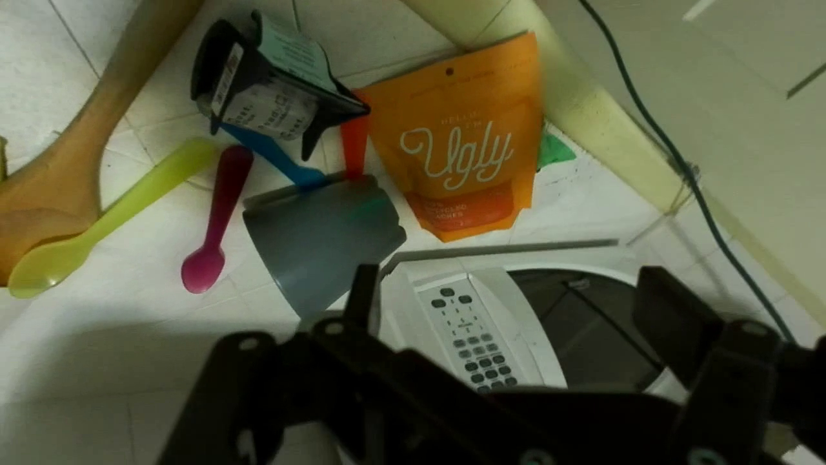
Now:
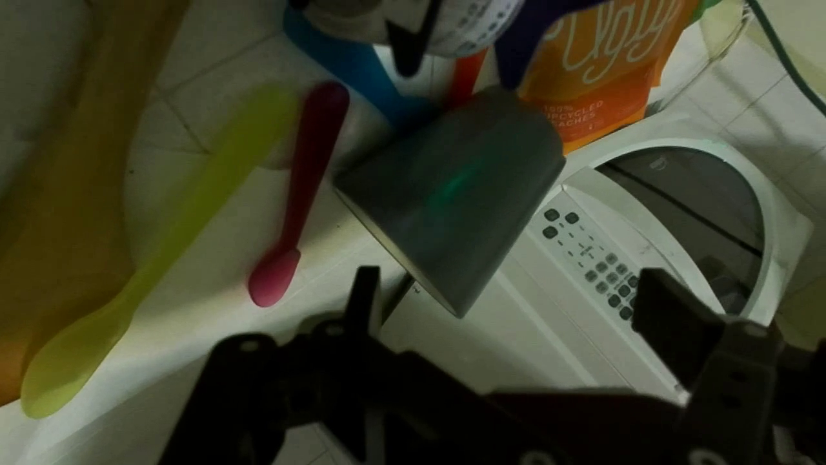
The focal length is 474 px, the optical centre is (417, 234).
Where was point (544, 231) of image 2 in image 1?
[433, 301]
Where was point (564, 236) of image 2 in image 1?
[450, 309]
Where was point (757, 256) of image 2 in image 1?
[649, 383]
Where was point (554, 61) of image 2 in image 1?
[419, 168]
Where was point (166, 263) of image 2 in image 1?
[115, 223]
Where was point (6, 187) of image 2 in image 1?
[40, 153]
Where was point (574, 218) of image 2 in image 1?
[467, 300]
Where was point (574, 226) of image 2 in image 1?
[463, 305]
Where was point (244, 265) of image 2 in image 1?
[180, 254]
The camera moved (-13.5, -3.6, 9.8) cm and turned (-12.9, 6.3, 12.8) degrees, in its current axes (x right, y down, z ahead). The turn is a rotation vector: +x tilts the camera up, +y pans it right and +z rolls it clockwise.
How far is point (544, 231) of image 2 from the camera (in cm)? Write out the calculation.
In image 1: (433, 301)
Lens distortion: small
With the camera's turn undone = (433, 301) rotated by (12.9, -6.3, -12.8) degrees = (384, 195)
Parallax in x = 384 - 544 = -160 px
Pixels from centre = 384 - 417 = -33 px
Depth = (focal length * move right - pixels from centre * move ahead) / parallax = (474 * (-13.5) - (-33) * 9.8) / (-160) = (-6399 - (-323.4)) / (-160) = -6075.6 / (-160) = 38.0 cm
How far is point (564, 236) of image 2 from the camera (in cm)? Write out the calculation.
In image 1: (450, 309)
Lens distortion: small
With the camera's turn undone = (450, 309) rotated by (12.9, -6.3, -12.8) degrees = (402, 199)
Parallax in x = 402 - 564 = -162 px
Pixels from centre = 402 - 417 = -15 px
Depth = (focal length * move right - pixels from centre * move ahead) / parallax = (474 * (-13.5) - (-15) * 9.8) / (-162) = (-6399 - (-147)) / (-162) = -6252 / (-162) = 38.6 cm
